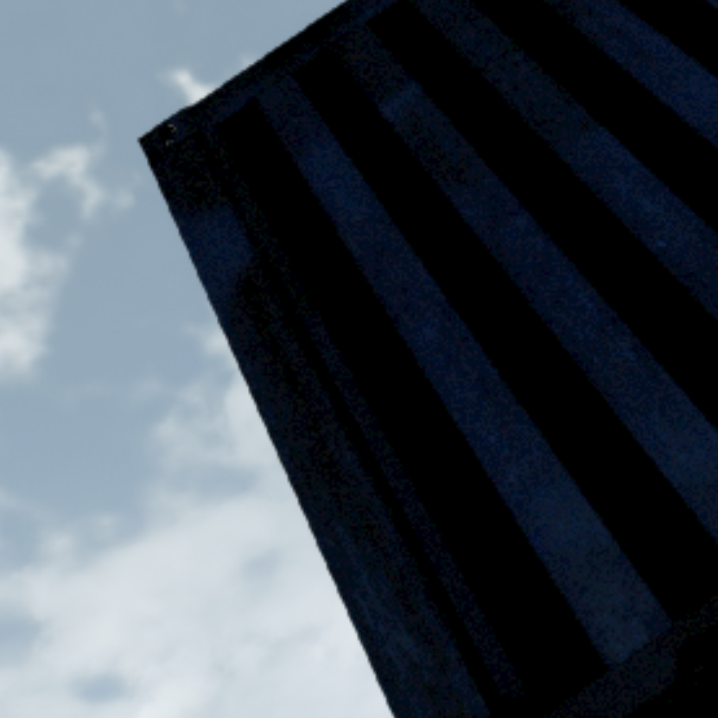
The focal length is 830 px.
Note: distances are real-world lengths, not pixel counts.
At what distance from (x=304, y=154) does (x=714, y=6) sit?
150cm

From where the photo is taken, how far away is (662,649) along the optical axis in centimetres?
180

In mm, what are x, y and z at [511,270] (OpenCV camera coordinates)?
(454, -263, 2428)

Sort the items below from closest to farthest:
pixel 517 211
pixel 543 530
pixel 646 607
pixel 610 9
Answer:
1. pixel 646 607
2. pixel 543 530
3. pixel 517 211
4. pixel 610 9

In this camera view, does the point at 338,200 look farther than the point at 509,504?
Yes

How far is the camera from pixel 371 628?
6.94 ft

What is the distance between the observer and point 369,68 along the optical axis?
312 cm

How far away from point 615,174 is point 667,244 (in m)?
0.31

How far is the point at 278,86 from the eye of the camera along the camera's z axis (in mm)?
3300

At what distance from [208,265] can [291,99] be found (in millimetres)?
767

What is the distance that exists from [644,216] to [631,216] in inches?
1.5

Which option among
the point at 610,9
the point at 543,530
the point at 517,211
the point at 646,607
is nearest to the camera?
the point at 646,607

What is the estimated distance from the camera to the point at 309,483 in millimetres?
2386

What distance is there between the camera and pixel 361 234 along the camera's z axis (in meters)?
2.75

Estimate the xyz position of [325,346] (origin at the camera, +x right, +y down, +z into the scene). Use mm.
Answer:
(-101, -42, 2608)

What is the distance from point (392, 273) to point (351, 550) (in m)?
0.87

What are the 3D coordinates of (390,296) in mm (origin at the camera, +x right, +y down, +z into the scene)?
(97, -194, 2582)

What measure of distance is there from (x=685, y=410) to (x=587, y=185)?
0.81 metres

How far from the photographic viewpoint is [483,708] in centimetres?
191

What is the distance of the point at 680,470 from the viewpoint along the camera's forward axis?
6.40 feet

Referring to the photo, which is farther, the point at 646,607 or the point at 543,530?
the point at 543,530

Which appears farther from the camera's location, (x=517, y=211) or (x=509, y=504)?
(x=517, y=211)

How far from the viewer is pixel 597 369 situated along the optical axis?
2.17m
